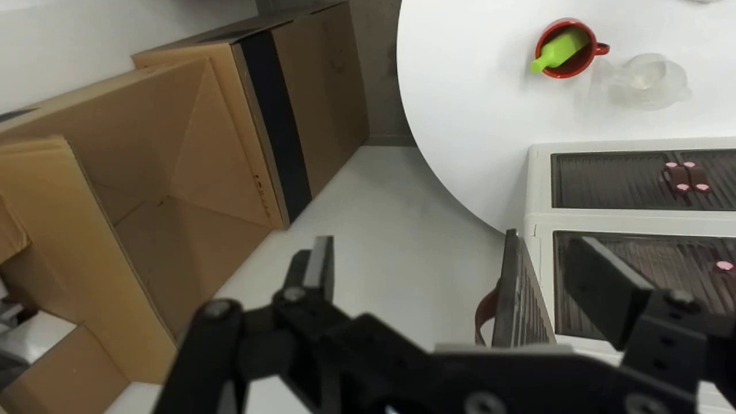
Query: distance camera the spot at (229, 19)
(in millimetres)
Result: Depth: 1551mm.
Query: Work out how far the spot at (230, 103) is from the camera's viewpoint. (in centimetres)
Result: About 114.5cm from the camera.
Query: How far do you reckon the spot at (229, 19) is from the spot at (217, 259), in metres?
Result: Approximately 0.945m.
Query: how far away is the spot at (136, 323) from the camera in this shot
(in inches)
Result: It's about 29.0in away.
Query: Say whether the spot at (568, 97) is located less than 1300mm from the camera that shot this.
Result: yes
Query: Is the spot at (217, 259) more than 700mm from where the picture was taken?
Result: yes
